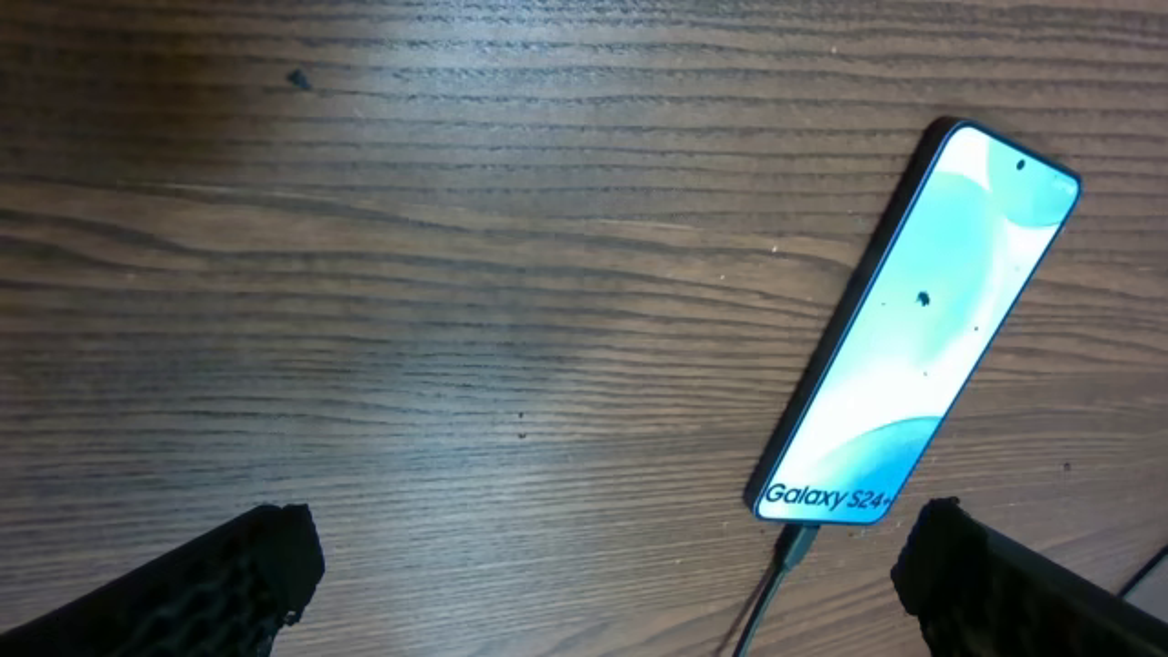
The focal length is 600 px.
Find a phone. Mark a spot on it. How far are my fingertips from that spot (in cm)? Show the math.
Where the fingertips would meet: pixel (579, 540), depth ≈ 9.5 cm
Phone: pixel (982, 199), depth ≈ 19.7 cm
Ahead = object depth - fingertip depth = 19.7 - 9.5 = 10.2 cm
Right of the fingertips ≈ 13.4 cm
Down from the fingertips ≈ -7.7 cm
Straight-line distance = √(ahead² + right² + down²) = √(10.2² + 13.4² + (-7.7)²) = 18.5 cm
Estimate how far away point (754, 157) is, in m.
0.17
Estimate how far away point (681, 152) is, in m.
0.16
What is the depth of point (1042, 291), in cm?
24.3
